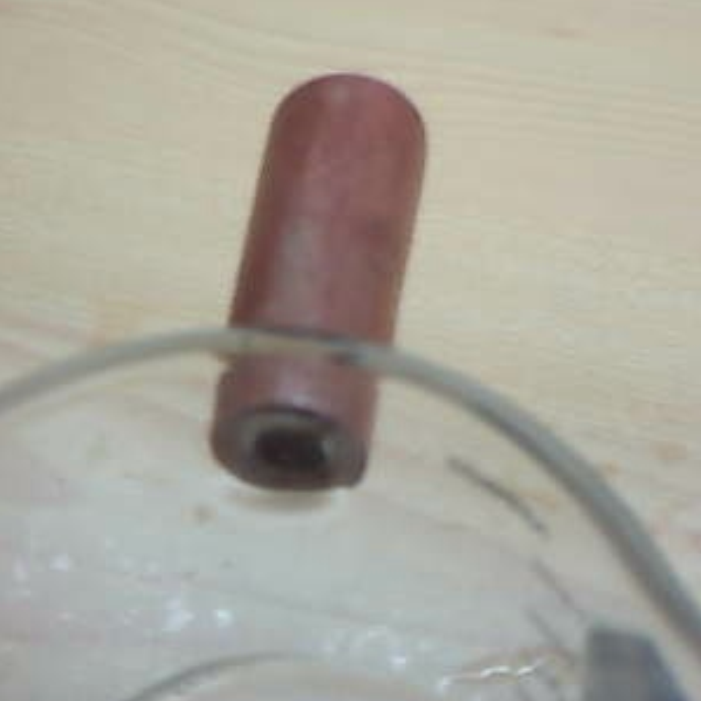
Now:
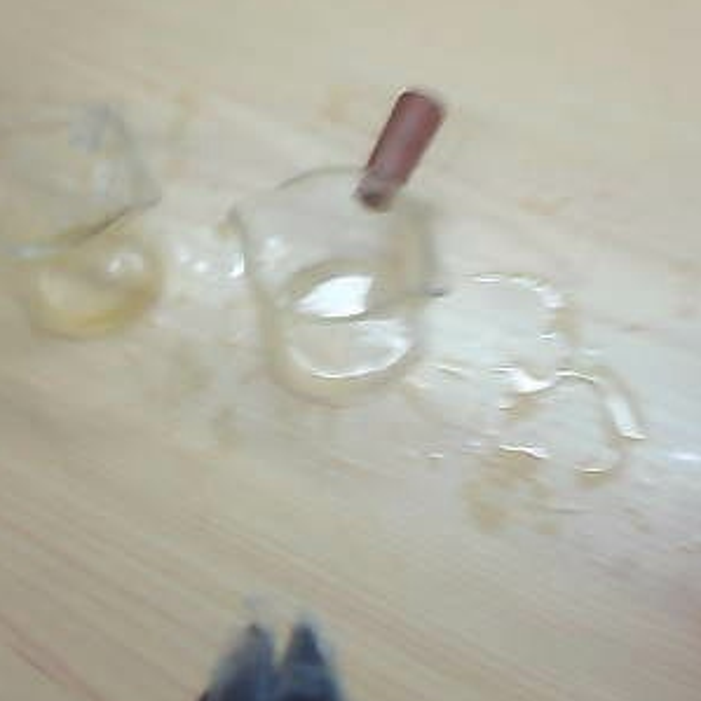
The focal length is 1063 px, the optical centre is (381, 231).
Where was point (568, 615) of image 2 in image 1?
out of view
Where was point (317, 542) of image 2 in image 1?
out of view
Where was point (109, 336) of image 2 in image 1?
out of view
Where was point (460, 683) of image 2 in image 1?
out of view
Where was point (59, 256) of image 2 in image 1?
out of view
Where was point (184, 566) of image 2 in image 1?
out of view
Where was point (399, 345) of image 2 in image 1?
out of view
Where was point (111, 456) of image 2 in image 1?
out of view
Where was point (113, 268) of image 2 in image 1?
out of view
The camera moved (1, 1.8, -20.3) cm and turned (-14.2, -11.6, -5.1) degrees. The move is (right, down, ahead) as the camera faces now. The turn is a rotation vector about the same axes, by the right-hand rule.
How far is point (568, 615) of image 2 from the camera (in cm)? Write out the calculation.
Match in image 1: out of view, so can't triangulate
Estimated depth ≈ 32.1 cm
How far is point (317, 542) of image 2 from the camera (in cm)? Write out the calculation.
Match in image 1: out of view, so can't triangulate
Estimated depth ≈ 33.5 cm
